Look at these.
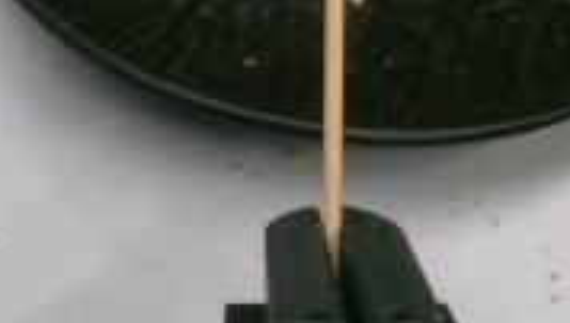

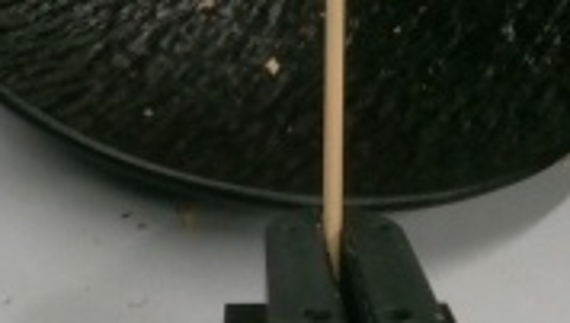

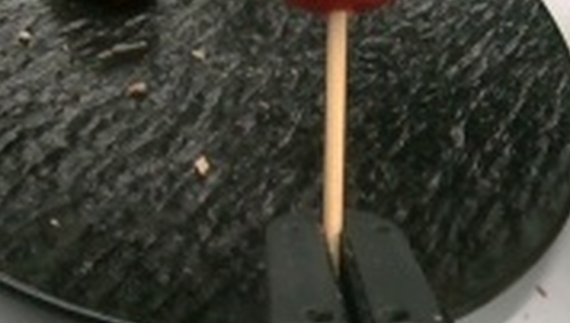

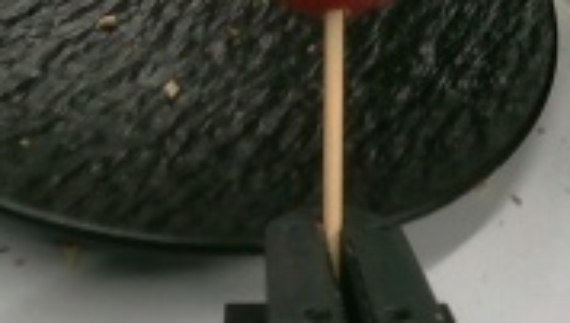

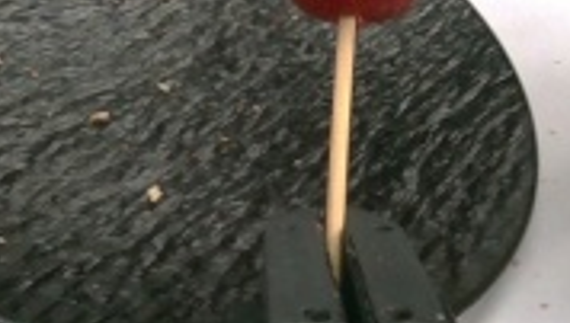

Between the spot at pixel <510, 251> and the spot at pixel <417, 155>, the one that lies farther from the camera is the spot at pixel <417, 155>.
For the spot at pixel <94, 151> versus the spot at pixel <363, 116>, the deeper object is the spot at pixel <363, 116>.
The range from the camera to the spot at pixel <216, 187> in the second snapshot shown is 140 mm.
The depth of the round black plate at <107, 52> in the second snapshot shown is 172 mm.
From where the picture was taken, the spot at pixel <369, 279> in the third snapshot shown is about 84 mm away.
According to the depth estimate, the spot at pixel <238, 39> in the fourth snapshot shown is 191 mm from the camera.
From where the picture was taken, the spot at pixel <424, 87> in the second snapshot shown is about 188 mm away.
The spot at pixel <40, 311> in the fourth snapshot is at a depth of 141 mm.
